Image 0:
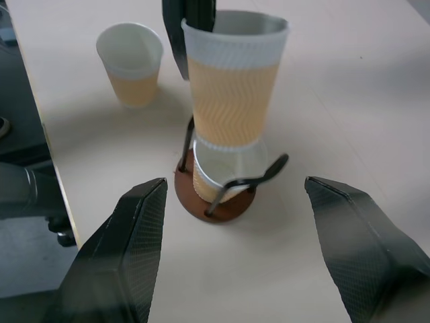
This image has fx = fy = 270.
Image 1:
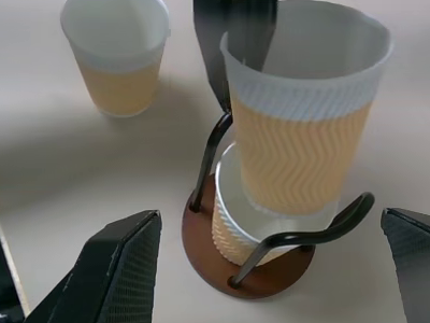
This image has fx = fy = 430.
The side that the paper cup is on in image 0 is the left.
